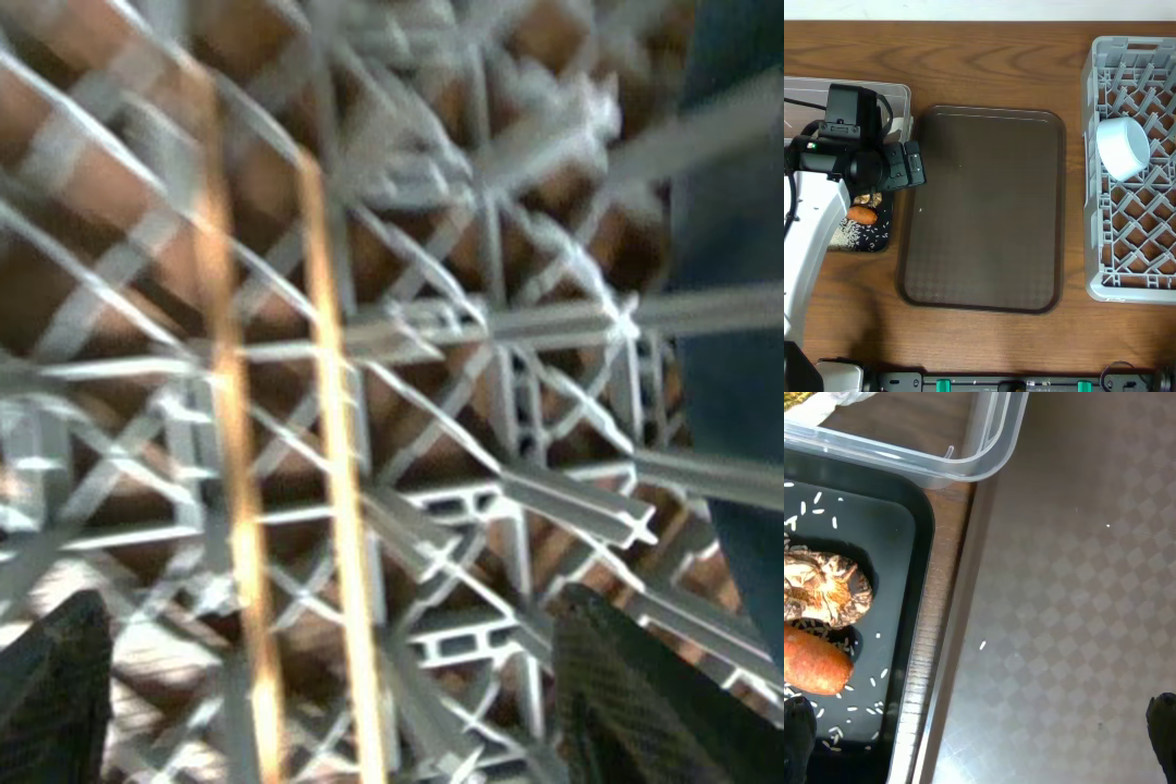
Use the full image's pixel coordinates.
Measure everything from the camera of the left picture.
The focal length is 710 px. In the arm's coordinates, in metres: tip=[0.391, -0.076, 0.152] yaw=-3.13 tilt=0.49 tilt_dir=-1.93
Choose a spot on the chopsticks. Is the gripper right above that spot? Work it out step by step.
Chopsticks: at (338, 436)
Where the gripper would land: (258, 500)
Gap right in the picture ≈ 0.026 m
Gap up in the picture ≈ 0.022 m
Picture right, in the arm's axes = (cos(yaw), sin(yaw)) = (cos(-3.13), sin(-3.13)) = (-1.000, -0.012)
Picture up, in the arm's axes = (-sin(yaw), cos(yaw)) = (0.012, -1.000)
Move = gap right × picture right + gap up × picture up = 0.026 × (-1.000, -0.012) + 0.022 × (0.012, -1.000) = (-0.026, -0.022) m
Target = tip + move = (0.391, -0.076) + (-0.026, -0.022) = (0.365, -0.098) m
Distance to move = √((-0.026)² + (-0.022)²) = 0.034 m
Lined up (within 0.02 m)? 0.034 ≥ 0.02, so no
